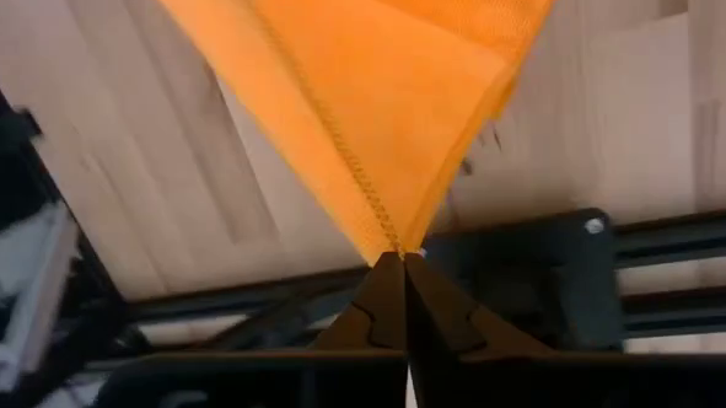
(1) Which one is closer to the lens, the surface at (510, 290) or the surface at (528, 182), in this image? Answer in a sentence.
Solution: In the depth comparison of the surface at (510, 290) and the surface at (528, 182), the closer one is the surface at (510, 290).
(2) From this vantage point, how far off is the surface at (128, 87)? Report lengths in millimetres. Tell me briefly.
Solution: The depth of the surface at (128, 87) is 295 mm.
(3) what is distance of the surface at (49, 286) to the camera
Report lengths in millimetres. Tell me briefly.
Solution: The scene depth at the surface at (49, 286) is 340 mm.
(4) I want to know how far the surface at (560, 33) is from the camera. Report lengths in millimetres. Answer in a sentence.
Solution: The range from the camera to the surface at (560, 33) is 216 mm.
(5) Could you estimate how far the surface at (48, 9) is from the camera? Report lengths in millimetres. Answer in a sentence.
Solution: The surface at (48, 9) has a depth from the camera of 285 mm.
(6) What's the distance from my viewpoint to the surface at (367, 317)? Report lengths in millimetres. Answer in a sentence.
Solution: Judging by eye, the surface at (367, 317) is 69 mm from the camera.
